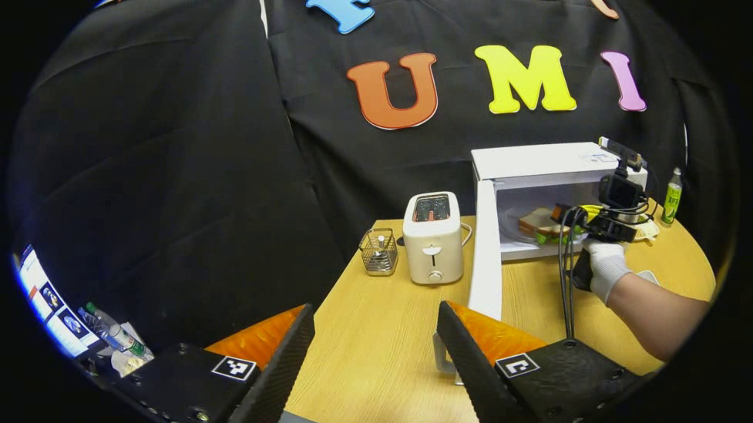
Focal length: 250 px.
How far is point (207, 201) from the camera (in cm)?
59.3
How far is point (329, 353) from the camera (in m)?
0.371
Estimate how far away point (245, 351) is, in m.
0.080
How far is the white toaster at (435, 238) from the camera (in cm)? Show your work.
Actual size: about 11.2 cm
Opposite edges: (404, 242), (461, 236)
Apparent size = sqrt((461 - 404)^2 + (242 - 236)^2) = 57 px
Depth = focal length * actual size / apparent size = 250 * 11.2 / 57 = 49.1 cm
